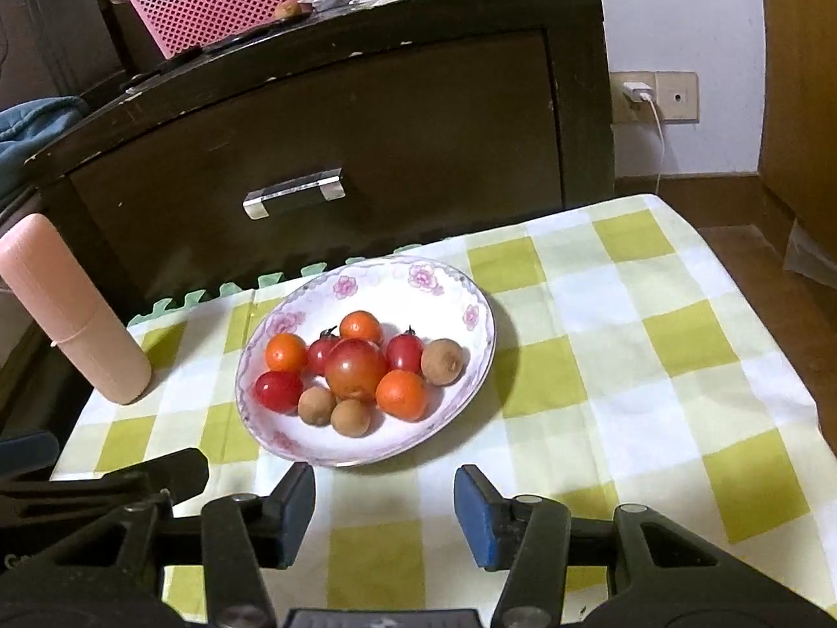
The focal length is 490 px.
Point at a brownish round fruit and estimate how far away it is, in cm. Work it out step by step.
Pixel: (441, 358)
Edges: (443, 339), (443, 386)
Apparent size = 386 - 339 = 47 px
Actual size ≈ 2.9 cm
Depth = focal length · actual size / apparent size = 490 · 2.9 / 47 = 30.2 cm
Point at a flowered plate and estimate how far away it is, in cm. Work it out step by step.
Pixel: (430, 297)
Edges: (237, 404), (493, 319)
Apparent size = √((493 - 237)² + (404 - 319)²) = 270 px
Actual size ≈ 17.8 cm
Depth = focal length · actual size / apparent size = 490 · 17.8 / 270 = 32.3 cm
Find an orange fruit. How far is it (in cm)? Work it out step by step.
Pixel: (402, 393)
Edges: (378, 384), (427, 404)
Apparent size = √((427 - 378)² + (404 - 384)²) = 53 px
Actual size ≈ 3.2 cm
Depth = focal length · actual size / apparent size = 490 · 3.2 / 53 = 29.6 cm
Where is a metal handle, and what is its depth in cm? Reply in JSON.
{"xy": [315, 188], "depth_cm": 37.5}
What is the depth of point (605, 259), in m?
0.341
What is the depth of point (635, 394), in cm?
26.8
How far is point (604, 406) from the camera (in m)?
0.271
